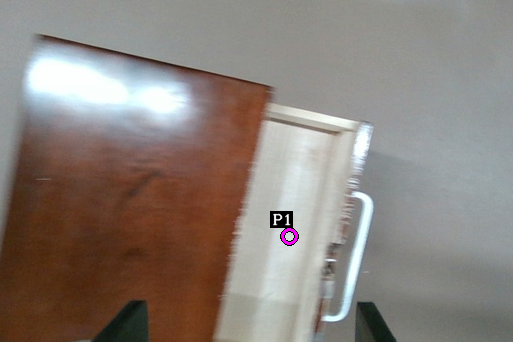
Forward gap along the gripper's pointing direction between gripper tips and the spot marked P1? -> 0.297 metres
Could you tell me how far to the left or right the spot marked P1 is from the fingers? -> right: 0.030 metres
